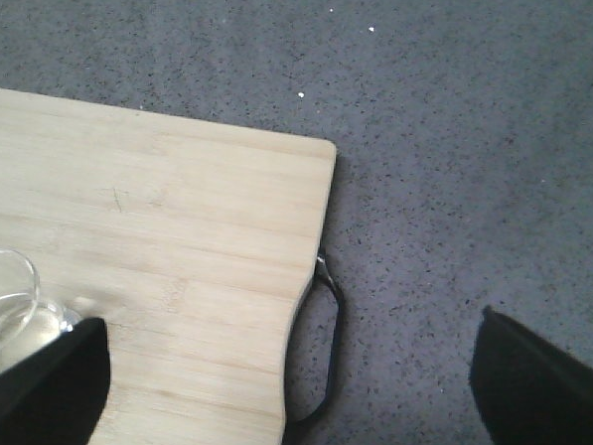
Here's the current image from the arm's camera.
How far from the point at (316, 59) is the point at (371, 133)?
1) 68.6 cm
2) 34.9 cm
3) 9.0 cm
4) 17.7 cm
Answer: 3
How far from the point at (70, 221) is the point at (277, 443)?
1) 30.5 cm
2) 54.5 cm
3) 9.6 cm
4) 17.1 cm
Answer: 4
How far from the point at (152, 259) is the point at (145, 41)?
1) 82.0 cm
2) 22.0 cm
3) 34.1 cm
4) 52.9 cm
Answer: 2
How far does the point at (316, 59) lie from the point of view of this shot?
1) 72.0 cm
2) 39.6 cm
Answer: 2
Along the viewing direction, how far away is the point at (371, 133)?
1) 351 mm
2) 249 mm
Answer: 1
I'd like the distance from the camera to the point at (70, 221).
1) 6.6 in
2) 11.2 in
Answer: 2
